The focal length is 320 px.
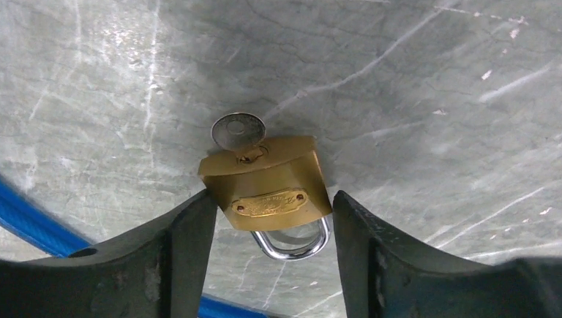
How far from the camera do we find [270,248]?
175 millimetres

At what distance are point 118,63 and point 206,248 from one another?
7.7cm

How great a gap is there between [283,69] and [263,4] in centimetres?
2.3

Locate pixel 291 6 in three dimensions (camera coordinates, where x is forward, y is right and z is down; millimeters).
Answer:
(97, 3, -47)

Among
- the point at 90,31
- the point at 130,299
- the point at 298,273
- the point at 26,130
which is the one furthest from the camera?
the point at 298,273

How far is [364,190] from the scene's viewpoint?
155mm

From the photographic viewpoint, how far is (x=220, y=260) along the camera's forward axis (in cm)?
19.1

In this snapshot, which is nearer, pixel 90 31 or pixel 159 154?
pixel 90 31

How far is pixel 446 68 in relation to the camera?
0.371 ft

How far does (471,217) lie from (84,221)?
0.21 metres

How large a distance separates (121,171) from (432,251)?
125 mm

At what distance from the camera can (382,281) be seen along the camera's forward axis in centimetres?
7.1

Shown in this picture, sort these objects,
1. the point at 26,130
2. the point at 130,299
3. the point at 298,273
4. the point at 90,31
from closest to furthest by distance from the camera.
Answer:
1. the point at 130,299
2. the point at 90,31
3. the point at 26,130
4. the point at 298,273

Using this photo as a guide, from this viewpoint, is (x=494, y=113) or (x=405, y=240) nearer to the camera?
(x=405, y=240)

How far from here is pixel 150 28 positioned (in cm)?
10.0

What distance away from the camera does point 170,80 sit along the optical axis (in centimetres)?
11.2

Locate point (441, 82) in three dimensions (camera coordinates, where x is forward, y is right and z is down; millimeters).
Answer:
(117, 61, -29)

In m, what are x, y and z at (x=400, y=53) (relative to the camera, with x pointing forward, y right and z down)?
(0.109, 0.042, -0.037)

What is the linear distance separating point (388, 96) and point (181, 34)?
77 mm

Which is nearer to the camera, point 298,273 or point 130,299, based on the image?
point 130,299

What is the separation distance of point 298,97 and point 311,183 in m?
0.04

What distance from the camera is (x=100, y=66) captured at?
10.7 cm

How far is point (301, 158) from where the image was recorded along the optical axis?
12.4 centimetres
